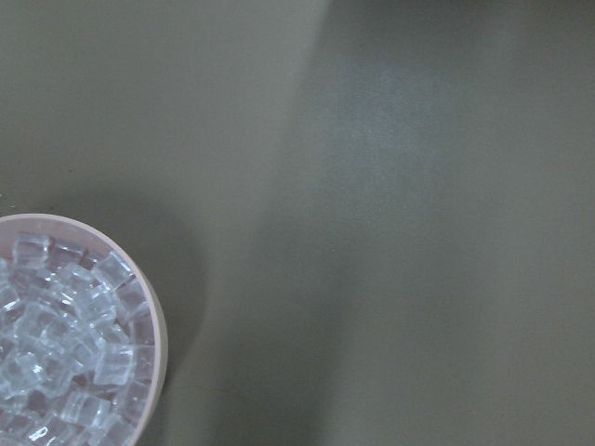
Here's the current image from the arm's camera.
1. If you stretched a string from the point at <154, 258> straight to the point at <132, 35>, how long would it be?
~24 centimetres.
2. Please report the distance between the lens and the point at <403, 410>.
~35 centimetres.
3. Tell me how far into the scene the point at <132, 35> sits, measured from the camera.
~45 centimetres.
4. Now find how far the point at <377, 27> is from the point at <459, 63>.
~9 centimetres.
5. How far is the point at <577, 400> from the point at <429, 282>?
~15 centimetres.
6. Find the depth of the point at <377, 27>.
~44 centimetres.
